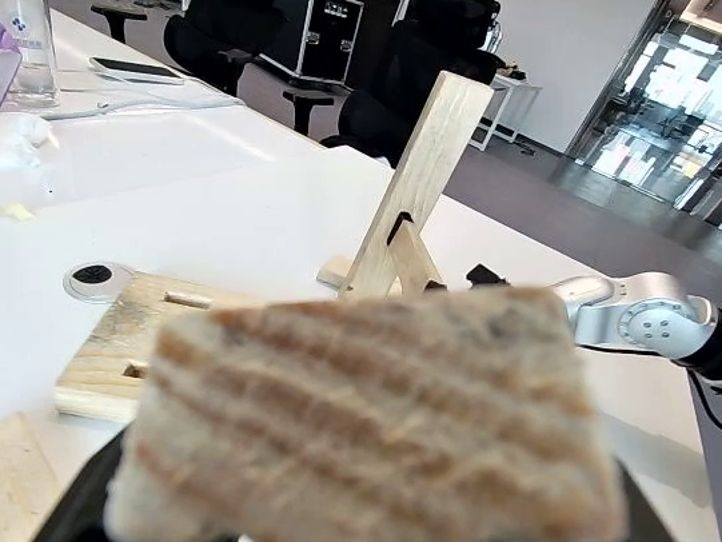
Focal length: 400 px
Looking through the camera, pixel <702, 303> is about 0.356 metres away.
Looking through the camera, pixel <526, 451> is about 0.050 metres away.
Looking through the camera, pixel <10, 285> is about 0.329 metres away.
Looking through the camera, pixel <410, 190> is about 0.321 metres away.
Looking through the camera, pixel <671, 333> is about 0.350 metres away.
